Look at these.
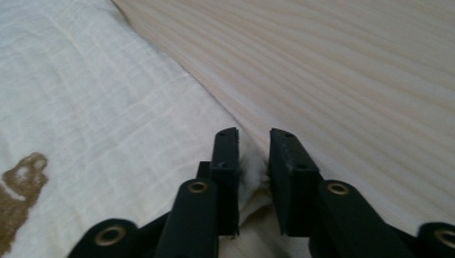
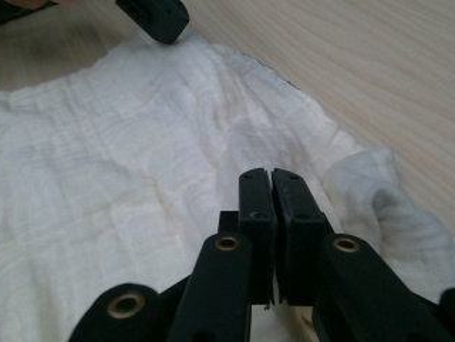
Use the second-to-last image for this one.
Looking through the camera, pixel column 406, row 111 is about 12.2 centimeters away.
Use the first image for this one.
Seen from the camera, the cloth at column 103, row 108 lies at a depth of 13.6 centimeters.
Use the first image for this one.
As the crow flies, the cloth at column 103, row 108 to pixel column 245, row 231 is 10.0 centimeters.
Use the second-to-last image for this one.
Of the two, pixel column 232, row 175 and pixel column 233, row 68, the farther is pixel column 233, row 68.
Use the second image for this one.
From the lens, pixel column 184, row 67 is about 20.7 centimeters away.
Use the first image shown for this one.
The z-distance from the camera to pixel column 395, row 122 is 12.0 centimeters.
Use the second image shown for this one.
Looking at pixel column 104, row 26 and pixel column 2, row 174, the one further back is pixel column 104, row 26.
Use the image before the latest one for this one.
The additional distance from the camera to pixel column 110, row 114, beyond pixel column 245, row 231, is 3.4 centimeters.
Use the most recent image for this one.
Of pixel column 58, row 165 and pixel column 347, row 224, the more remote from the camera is pixel column 58, row 165.
